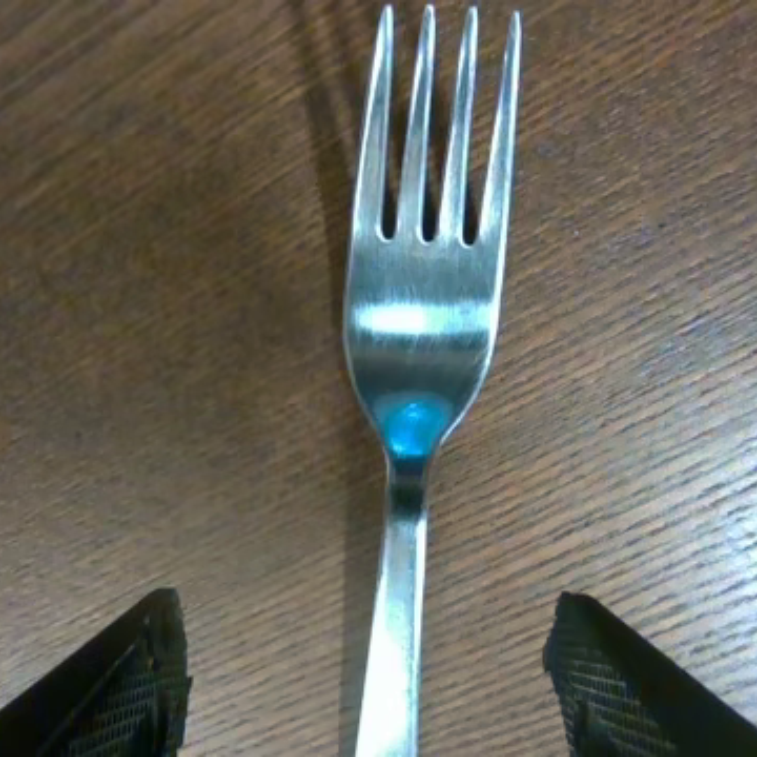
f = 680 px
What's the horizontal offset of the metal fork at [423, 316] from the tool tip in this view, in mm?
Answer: 10 millimetres right
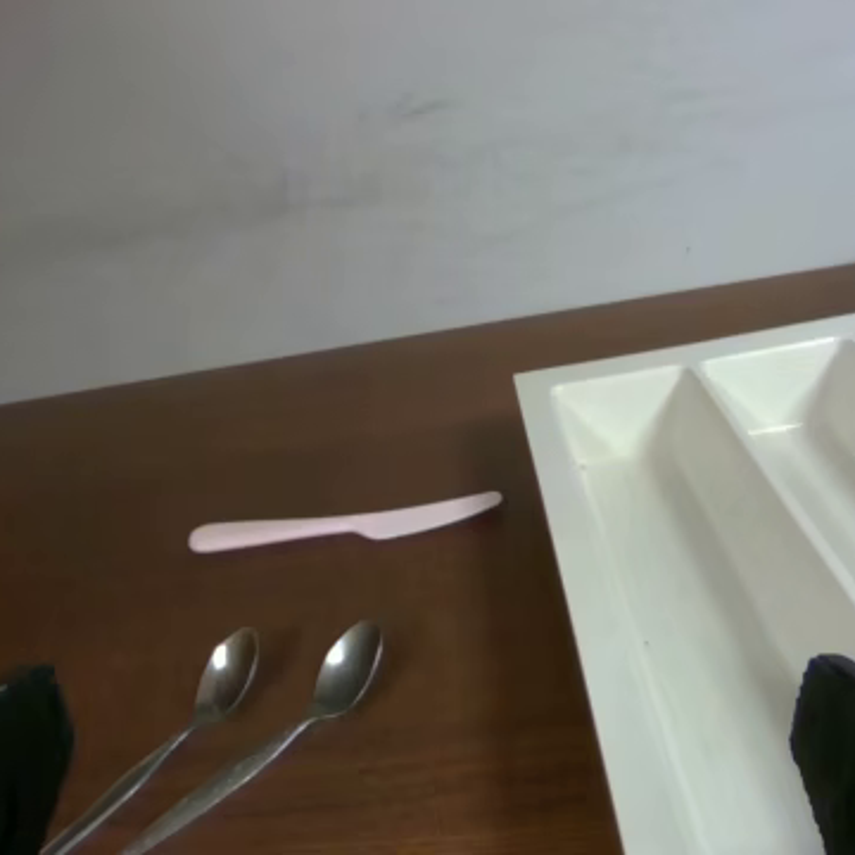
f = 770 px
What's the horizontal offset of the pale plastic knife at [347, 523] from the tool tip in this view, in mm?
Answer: 48 millimetres left
